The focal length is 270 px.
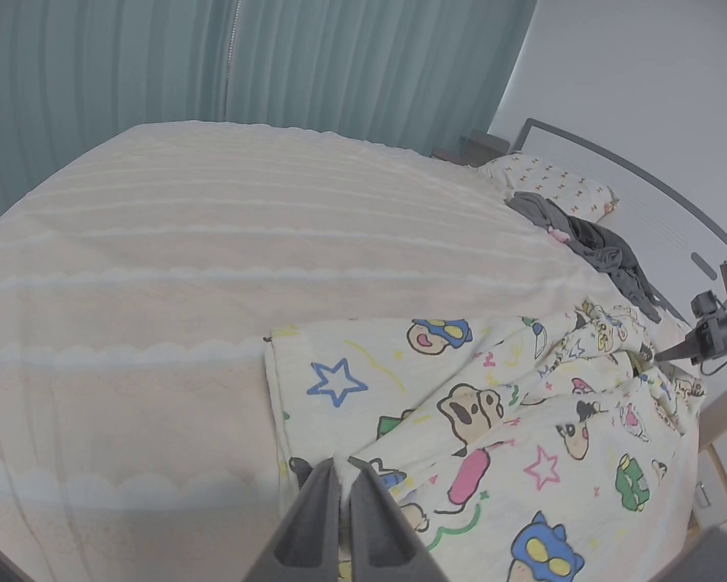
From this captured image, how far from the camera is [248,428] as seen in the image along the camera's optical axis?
0.108 m

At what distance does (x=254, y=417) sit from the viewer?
0.372 feet

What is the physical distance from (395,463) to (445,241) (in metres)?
0.324

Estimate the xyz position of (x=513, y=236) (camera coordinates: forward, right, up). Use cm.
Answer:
(51.5, 30.8, 11.8)

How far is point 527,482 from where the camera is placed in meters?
0.099

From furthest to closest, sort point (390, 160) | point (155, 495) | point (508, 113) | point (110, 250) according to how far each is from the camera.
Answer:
point (508, 113), point (390, 160), point (110, 250), point (155, 495)

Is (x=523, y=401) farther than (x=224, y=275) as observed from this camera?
No

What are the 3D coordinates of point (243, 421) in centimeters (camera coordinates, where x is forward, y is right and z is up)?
(11.0, -5.7, -6.2)

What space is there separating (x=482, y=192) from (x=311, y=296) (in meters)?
0.854

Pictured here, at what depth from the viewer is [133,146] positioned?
47.3cm

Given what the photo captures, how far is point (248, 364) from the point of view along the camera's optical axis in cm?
13.7

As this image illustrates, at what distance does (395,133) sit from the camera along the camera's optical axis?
59.14 inches

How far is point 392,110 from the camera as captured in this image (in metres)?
1.391

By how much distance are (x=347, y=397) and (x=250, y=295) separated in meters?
0.110

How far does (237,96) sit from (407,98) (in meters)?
0.912

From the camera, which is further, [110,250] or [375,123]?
[375,123]

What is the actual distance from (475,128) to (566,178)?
0.849m

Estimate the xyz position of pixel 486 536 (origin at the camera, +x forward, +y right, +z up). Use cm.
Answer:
(7.8, 5.5, -10.0)

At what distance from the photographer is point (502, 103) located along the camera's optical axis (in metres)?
1.601

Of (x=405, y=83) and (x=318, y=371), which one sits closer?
(x=318, y=371)

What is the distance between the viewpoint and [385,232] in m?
0.332

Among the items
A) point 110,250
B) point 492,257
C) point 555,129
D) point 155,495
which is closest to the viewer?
point 155,495

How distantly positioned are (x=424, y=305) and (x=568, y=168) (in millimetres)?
1645
